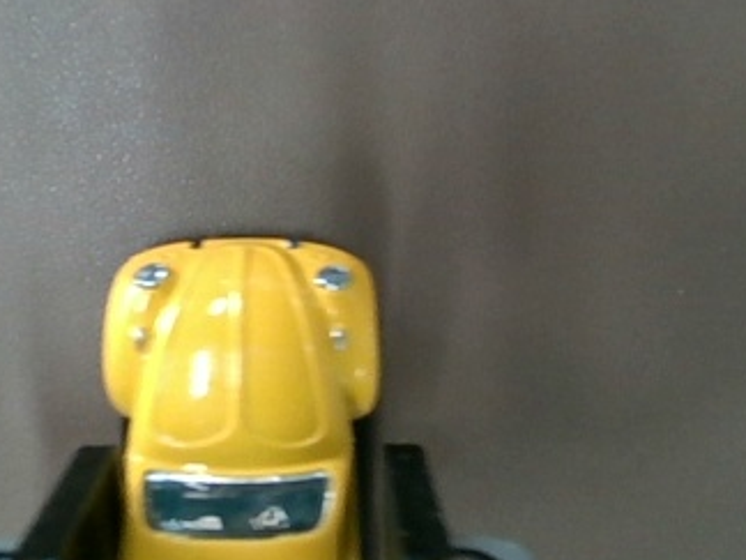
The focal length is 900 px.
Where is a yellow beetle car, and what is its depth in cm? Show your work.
Pixel: (240, 339)
Edge pixels: (125, 466), (355, 466)
Size in the image = 355 - 125 = 230 px
Real size: about 3.7 cm
Depth = focal length * real size / size in the image = 900 * 3.7 / 230 = 14.5 cm
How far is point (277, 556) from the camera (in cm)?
13.7
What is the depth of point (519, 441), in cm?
16.8
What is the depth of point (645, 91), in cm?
16.3
